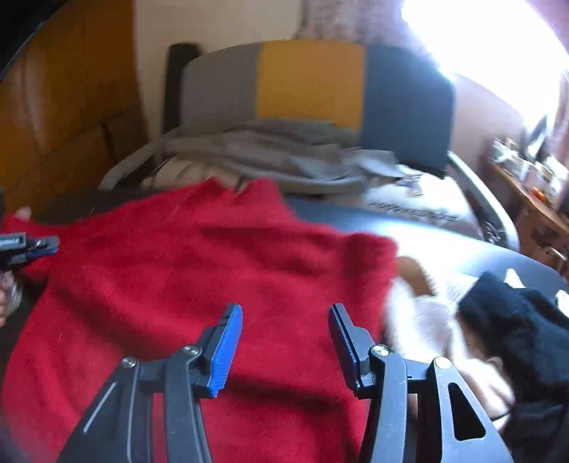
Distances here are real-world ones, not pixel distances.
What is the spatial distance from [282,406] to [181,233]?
0.698 ft

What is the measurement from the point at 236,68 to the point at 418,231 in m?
0.845

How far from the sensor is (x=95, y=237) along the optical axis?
246 mm

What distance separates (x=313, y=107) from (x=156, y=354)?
796mm

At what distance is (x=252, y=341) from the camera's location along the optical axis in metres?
0.153

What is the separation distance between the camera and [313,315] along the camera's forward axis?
0.554 feet

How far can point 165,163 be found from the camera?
662mm

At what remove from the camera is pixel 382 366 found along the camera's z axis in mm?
67

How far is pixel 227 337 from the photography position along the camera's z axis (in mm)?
89

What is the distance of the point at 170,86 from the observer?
0.743 metres

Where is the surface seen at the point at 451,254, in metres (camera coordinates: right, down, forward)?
(0.237, 0.007, 0.244)

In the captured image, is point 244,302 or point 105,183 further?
point 105,183

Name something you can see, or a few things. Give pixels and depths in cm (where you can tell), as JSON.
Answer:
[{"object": "printed cushion", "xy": [420, 210], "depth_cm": 49.5}, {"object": "black garment", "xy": [516, 328]}, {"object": "cream knit", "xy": [423, 321], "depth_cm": 16.9}]

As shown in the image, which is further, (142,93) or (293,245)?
(142,93)

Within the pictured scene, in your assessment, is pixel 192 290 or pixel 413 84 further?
pixel 413 84

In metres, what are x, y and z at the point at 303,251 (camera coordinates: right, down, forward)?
(0.019, 0.002, 0.214)

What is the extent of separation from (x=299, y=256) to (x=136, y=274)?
0.176 metres

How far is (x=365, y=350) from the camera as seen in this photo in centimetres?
7.7
